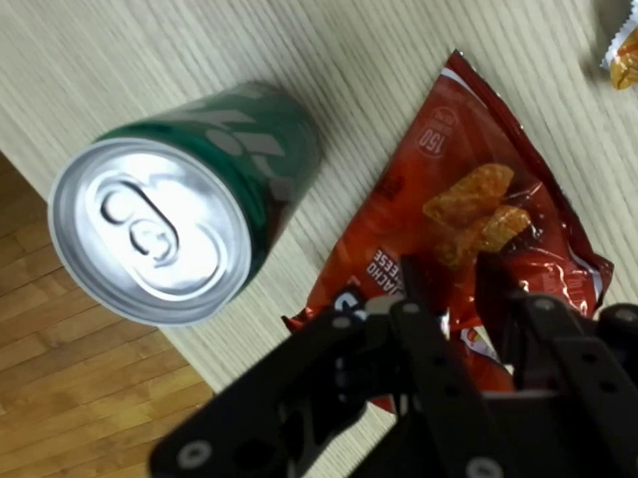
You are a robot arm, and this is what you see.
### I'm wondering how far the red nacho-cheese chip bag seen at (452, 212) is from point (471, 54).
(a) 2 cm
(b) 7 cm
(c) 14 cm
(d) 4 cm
(b) 7 cm

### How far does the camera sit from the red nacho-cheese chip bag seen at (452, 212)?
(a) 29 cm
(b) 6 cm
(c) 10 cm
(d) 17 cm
(d) 17 cm

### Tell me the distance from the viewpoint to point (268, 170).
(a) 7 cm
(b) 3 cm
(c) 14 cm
(c) 14 cm

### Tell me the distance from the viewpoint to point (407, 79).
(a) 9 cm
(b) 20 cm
(b) 20 cm

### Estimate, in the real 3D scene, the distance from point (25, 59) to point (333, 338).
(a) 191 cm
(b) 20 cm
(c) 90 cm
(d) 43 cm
(b) 20 cm

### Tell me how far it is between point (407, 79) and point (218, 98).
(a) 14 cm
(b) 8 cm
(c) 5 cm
(b) 8 cm

